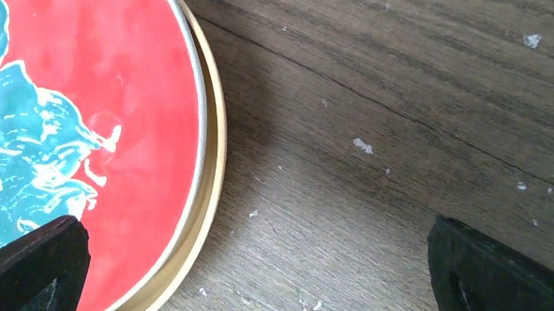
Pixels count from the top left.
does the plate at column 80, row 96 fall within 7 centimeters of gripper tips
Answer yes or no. no
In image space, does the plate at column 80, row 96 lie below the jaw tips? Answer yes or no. no
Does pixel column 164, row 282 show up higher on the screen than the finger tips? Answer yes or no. no
